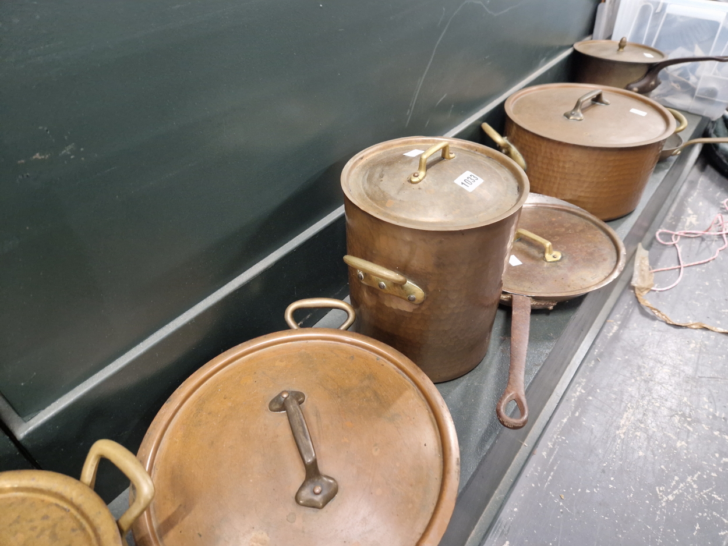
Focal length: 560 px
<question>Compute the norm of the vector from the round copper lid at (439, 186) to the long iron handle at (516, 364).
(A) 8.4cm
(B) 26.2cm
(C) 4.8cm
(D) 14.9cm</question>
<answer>B</answer>
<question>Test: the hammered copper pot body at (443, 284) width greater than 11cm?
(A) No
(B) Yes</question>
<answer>B</answer>
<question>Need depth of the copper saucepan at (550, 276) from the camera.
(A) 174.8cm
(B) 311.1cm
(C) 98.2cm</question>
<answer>C</answer>
